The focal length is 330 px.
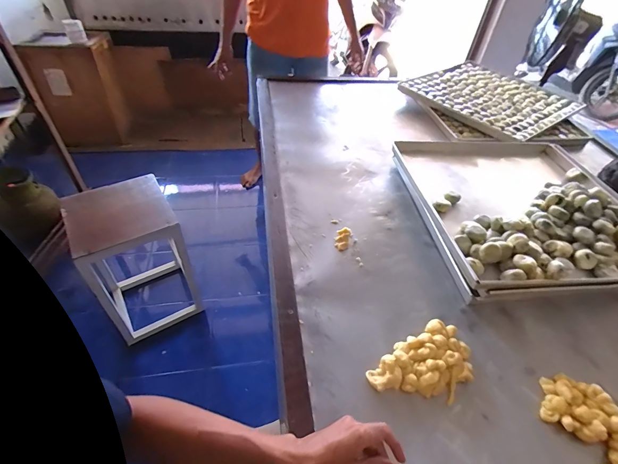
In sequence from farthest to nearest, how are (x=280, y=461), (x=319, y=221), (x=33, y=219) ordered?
(x=33, y=219), (x=319, y=221), (x=280, y=461)

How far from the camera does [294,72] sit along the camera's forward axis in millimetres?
1665

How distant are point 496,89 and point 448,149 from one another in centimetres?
59.9

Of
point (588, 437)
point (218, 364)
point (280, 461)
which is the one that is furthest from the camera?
point (218, 364)

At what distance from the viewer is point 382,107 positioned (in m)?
1.312

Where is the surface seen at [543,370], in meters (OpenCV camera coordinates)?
(0.404, 0.238, 0.566)

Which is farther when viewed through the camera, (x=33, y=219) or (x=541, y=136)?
(x=33, y=219)

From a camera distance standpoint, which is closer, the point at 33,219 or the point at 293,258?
the point at 293,258

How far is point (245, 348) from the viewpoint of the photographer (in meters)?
1.286

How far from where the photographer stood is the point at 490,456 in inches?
18.37

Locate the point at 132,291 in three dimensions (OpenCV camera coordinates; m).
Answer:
(-0.813, 0.272, 1.514)

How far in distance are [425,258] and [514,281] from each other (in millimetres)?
183

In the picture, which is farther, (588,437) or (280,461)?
(588,437)

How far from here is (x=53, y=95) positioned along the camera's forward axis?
83.62 inches

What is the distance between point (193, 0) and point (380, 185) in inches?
82.67

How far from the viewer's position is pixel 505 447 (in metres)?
0.476

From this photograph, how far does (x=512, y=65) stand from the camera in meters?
2.061

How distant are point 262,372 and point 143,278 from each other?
73.5 cm

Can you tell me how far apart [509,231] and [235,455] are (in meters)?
0.635

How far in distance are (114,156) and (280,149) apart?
1.877 meters

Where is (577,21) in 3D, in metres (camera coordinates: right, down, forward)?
(1.264, -0.993, 1.552)

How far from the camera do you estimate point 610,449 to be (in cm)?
47.8

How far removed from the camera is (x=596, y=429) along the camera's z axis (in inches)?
18.94
